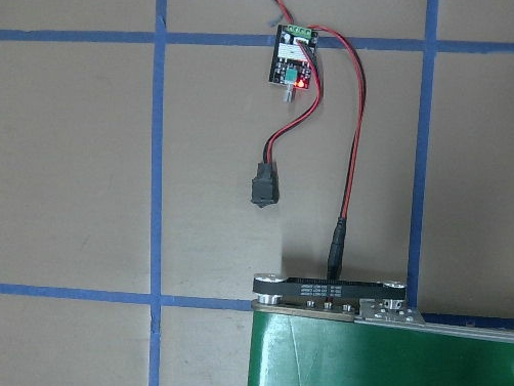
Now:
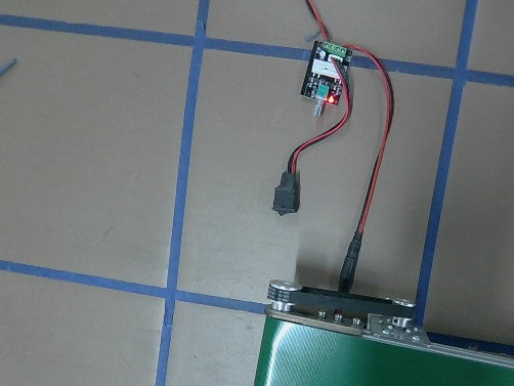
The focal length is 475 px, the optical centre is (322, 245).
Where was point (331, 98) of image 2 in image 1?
[300, 82]
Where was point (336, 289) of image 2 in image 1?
[324, 277]
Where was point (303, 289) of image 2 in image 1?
[289, 279]
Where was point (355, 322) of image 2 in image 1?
[346, 308]
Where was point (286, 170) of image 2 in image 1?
[261, 160]
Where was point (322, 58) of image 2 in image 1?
[287, 42]
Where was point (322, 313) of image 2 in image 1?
[310, 303]
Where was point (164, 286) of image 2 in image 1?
[148, 292]
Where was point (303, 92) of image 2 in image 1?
[272, 79]
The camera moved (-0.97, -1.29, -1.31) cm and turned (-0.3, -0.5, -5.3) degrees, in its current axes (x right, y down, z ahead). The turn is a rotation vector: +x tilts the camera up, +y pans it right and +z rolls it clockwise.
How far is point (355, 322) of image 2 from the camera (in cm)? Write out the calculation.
Match in image 1: (346, 308)
Lens distortion: small
With the camera's turn undone = (346, 308) rotated by (0.3, 0.5, 5.3) degrees = (344, 308)
Parallax in y = 308 − 322 = -14 px
Pixels from centre = 308 − 245 = 63 px
Depth = (focal length × move down − pixels from centre × move ahead) / parallax = (475 × (-1.29) − 63 × (-1.31)) / (-14) = (-612.75 − (-82.53)) / (-14) = -530.22 / (-14) = 37.9 cm
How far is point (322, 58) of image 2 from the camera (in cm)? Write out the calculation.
Match in image 1: (287, 42)
Lens distortion: small
With the camera's turn undone = (287, 42) rotated by (0.3, 0.5, 5.3) degrees = (310, 37)
Parallax in y = 37 − 58 = -21 px
Pixels from centre = 37 − 245 = -208 px
Depth = (focal length × move down − pixels from centre × move ahead) / parallax = (475 × (-1.29) − (-208) × (-1.31)) / (-21) = (-612.75 − 272.48) / (-21) = -885.23 / (-21) = 42.2 cm
